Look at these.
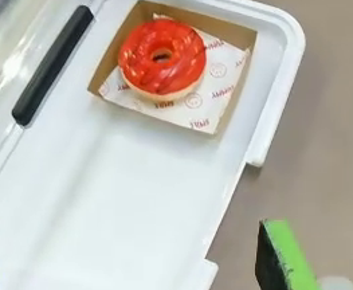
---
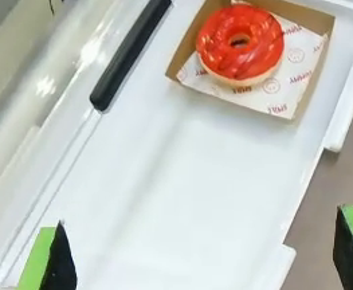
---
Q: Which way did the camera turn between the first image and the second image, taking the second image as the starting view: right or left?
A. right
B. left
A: A. right
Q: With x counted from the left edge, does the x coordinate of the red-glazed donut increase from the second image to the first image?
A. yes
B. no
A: B. no
